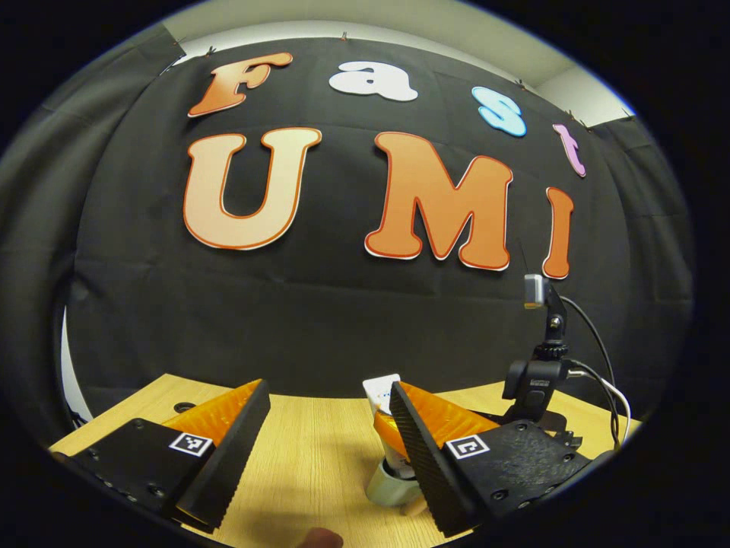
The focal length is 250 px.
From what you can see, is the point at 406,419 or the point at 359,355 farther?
the point at 359,355

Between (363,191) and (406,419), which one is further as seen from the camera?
(363,191)

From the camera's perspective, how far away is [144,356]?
41.3 cm

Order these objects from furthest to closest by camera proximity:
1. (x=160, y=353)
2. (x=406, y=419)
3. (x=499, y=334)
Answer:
(x=499, y=334) > (x=160, y=353) > (x=406, y=419)

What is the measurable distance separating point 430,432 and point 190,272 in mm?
555

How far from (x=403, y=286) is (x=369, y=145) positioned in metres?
0.378

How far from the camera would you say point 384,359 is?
52.6cm

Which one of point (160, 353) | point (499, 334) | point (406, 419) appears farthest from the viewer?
point (499, 334)

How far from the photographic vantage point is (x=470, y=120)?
0.554 meters

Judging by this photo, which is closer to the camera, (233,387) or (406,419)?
(406,419)

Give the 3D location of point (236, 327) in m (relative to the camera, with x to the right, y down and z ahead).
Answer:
(-0.276, 0.134, 0.464)

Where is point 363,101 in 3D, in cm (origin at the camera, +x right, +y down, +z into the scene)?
(1.6, -52.4, 49.9)

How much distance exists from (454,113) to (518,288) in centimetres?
60.7

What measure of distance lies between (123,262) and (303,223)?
0.505 meters

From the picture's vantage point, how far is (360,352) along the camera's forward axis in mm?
516

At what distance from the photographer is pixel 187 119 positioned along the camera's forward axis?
41.4 cm

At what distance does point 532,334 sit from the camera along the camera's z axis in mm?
611

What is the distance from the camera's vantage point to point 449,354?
0.552 meters

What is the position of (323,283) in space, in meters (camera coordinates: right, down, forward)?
(-0.085, 0.022, 0.493)

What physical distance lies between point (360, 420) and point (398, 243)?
17.53 inches

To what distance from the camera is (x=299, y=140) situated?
468mm

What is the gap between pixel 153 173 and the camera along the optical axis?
406mm

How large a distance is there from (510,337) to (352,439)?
51.6 centimetres
